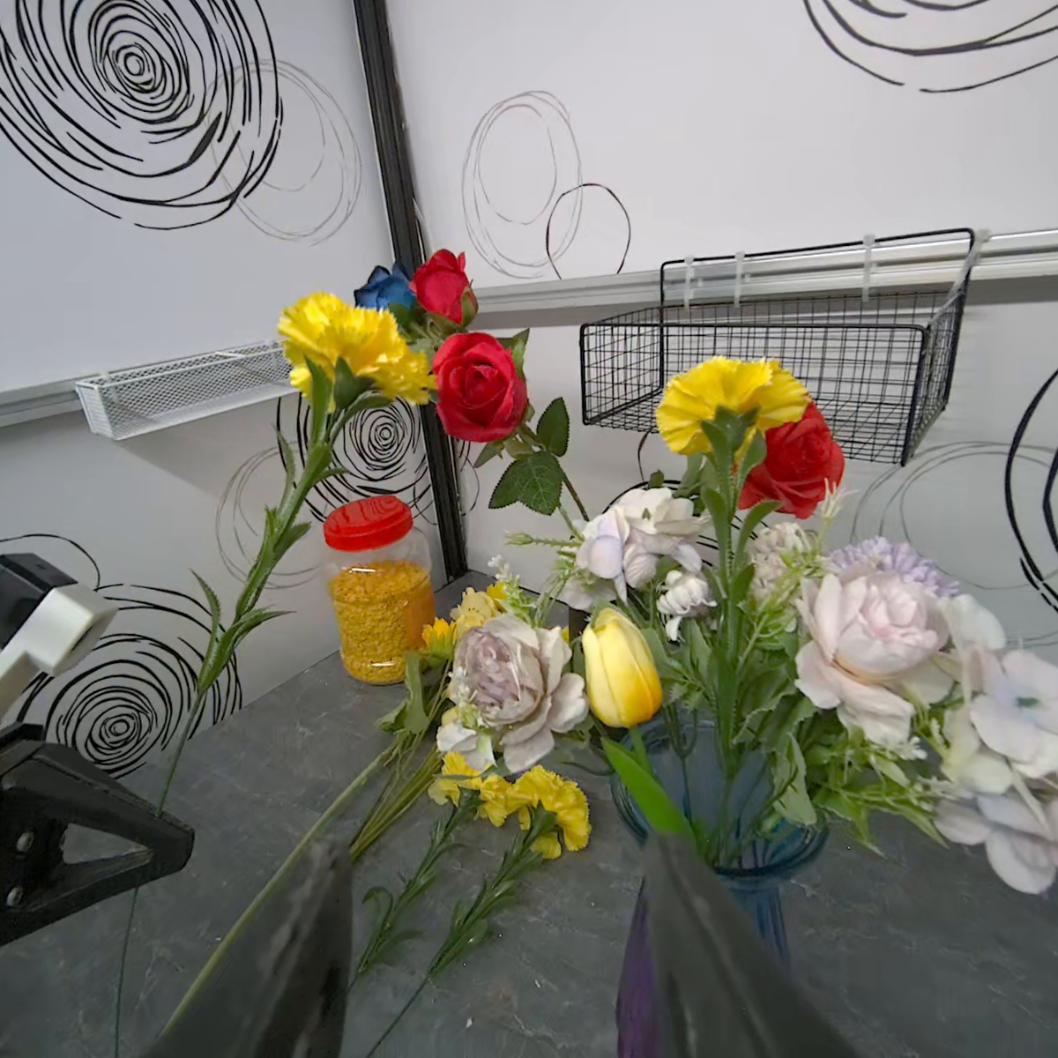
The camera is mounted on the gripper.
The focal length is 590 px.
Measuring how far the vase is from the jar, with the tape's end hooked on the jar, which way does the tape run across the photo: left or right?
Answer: Right
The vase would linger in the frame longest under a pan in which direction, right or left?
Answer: Right
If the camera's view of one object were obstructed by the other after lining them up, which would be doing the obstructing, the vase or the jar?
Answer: The vase
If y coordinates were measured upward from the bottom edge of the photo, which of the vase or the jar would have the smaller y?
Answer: The vase
